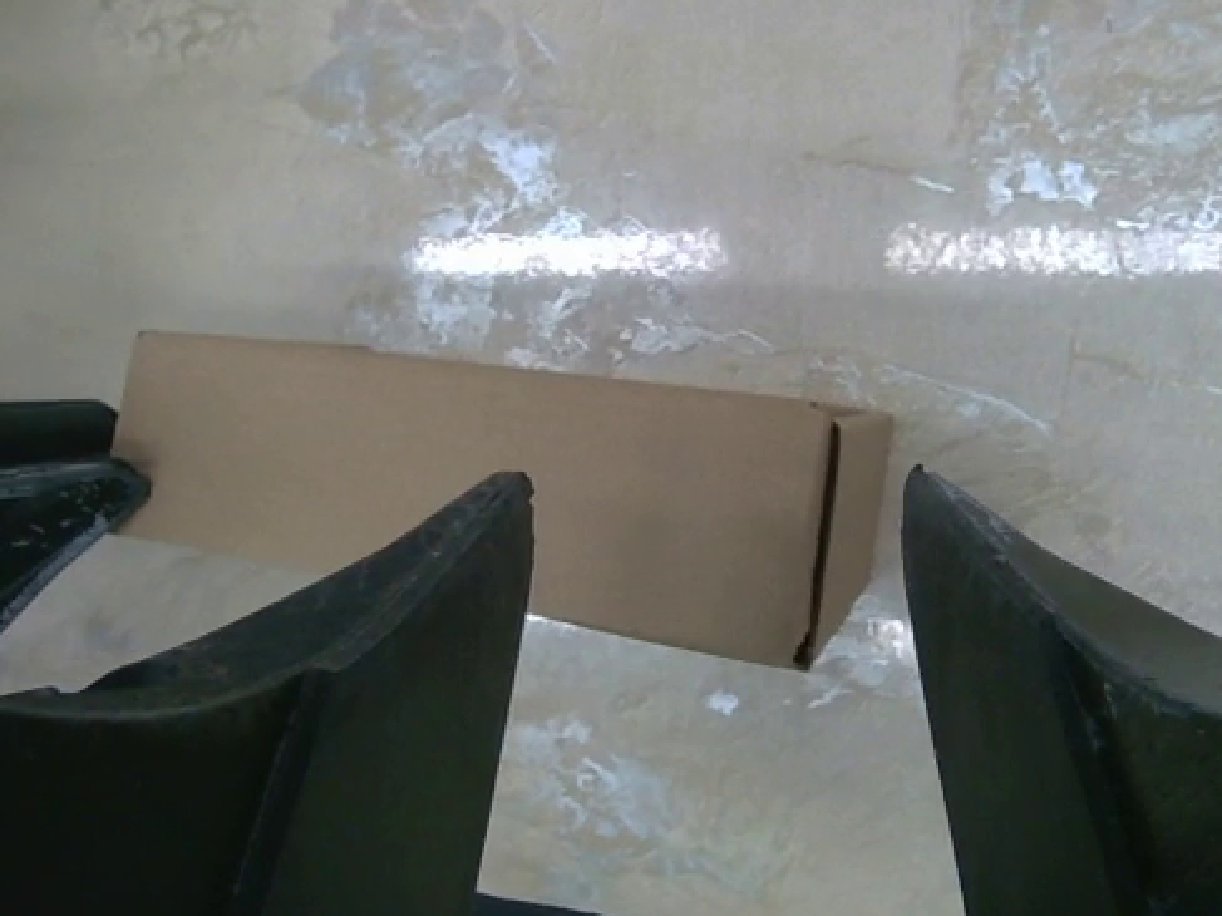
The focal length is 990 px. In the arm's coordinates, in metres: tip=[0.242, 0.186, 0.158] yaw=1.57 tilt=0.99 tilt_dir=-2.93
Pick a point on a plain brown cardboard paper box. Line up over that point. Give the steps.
Plain brown cardboard paper box: pixel (706, 520)
Spot straight below the gripper: (790, 482)
Offset right in the picture ≈ -0.017 m
Offset up in the picture ≈ -0.008 m
Picture right, in the arm's axes = (cos(yaw), sin(yaw)) = (cos(1.57), sin(1.57)) = (0.001, 1.000)
Picture up, in the arm's axes = (-sin(yaw), cos(yaw)) = (-1.000, 0.001)
Move = offset right * picture right + offset up * picture up = -0.017 * (0.001, 1.000) + (-0.008) * (-1.000, 0.001) = (0.008, -0.017) m
New position = tip + move = (0.242, 0.186) + (0.008, -0.017) = (0.250, 0.169) m
Length of the move = sqrt(0.008^2 + (-0.017)^2) = 0.019 m
Already lined up (within 0.02 m)? 0.019 < 0.02, so yes
